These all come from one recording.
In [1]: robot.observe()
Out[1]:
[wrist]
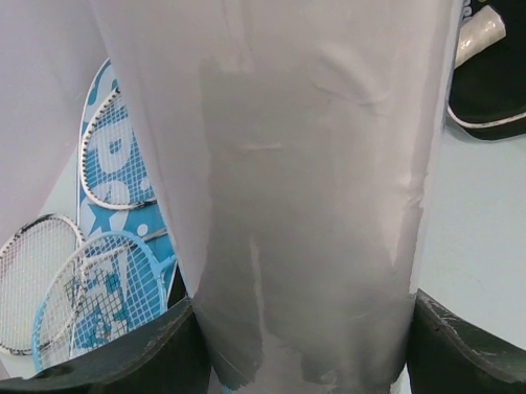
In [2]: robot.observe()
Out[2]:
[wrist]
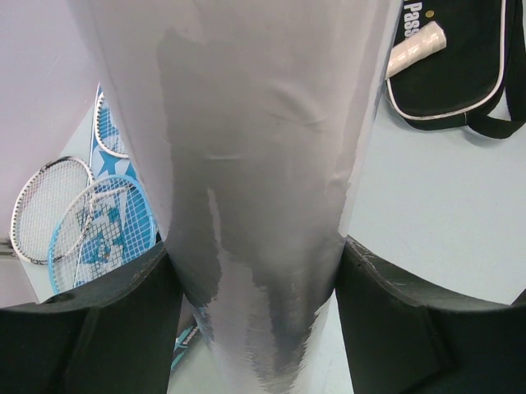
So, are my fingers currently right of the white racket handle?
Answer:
no
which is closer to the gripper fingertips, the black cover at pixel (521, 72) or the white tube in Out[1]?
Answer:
the white tube
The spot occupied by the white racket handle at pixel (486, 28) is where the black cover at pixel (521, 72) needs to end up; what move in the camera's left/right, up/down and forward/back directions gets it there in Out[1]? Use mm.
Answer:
27 mm left, then 38 mm up, then 4 mm forward
